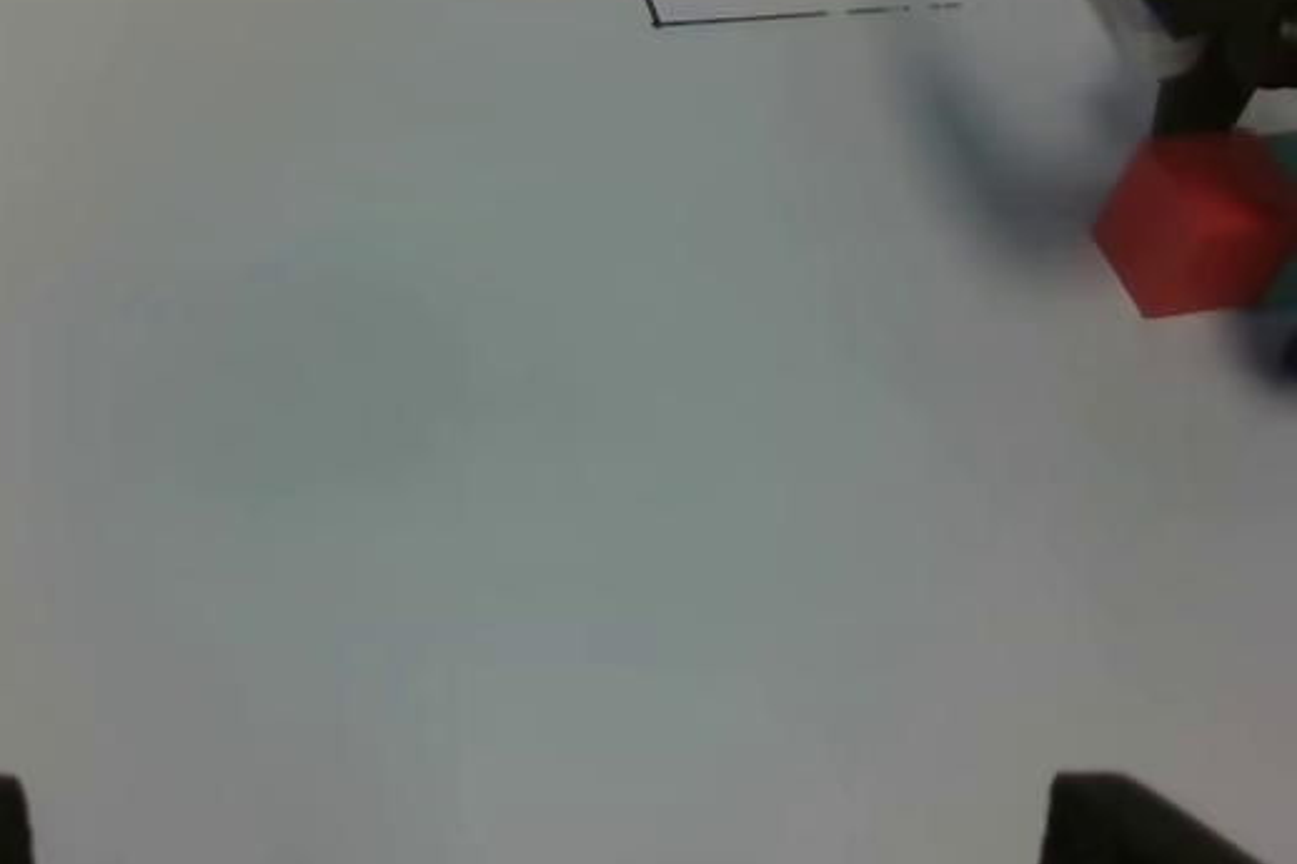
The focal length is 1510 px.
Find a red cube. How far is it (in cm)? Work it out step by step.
Position in the image: (1193, 221)
Edges: (1195, 136), (1195, 314)
Size in the image = 314 - 136 = 178 px
Actual size ≈ 4.4 cm
Depth = focal length × actual size / size in the image = 1510 × 4.4 / 178 = 37.3 cm
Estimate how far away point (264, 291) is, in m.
0.37
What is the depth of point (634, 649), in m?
0.32
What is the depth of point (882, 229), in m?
0.40
